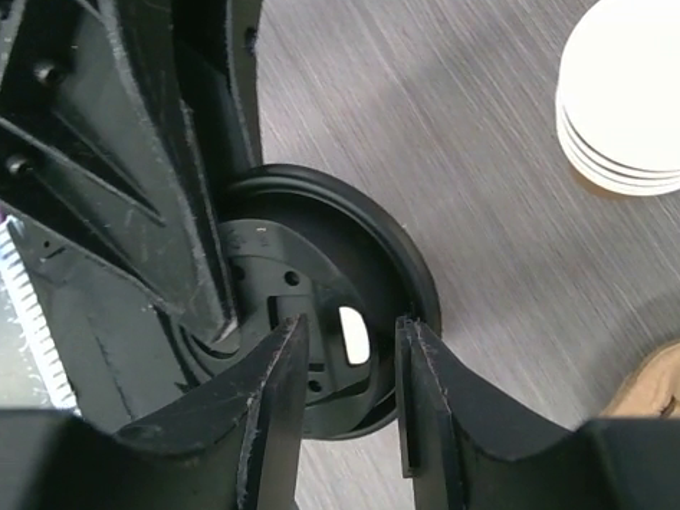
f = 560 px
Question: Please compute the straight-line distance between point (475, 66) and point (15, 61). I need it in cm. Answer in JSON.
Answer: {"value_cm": 34}

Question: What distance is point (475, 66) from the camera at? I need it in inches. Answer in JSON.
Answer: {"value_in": 16}

